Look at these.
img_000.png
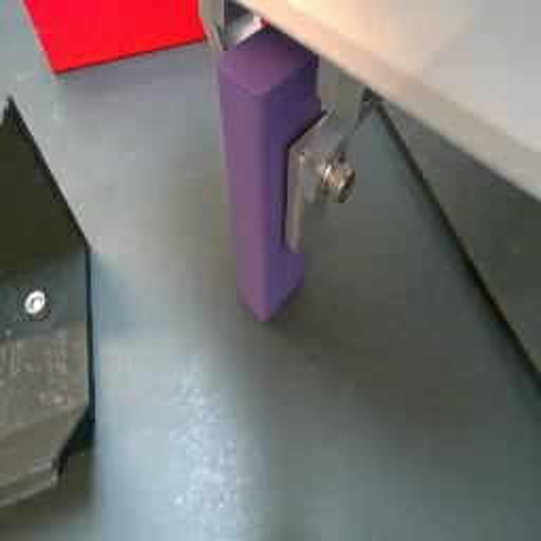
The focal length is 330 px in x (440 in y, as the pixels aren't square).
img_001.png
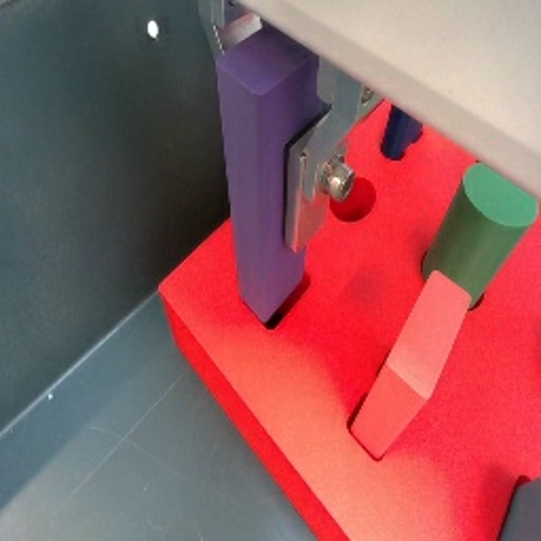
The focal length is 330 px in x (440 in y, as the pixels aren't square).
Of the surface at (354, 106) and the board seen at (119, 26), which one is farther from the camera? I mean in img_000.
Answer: The board seen at (119, 26).
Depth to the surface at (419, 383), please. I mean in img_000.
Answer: 161 millimetres.
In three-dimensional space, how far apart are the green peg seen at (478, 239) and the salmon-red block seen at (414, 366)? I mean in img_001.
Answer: 72 millimetres.
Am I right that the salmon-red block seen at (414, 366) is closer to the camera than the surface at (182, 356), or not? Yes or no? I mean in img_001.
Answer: Yes.
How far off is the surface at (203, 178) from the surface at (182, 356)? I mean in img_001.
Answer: 98 millimetres.
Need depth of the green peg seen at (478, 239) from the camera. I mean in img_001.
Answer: 149 millimetres.
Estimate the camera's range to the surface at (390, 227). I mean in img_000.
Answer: 202 millimetres.
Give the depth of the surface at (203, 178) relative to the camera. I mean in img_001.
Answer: 245 millimetres.
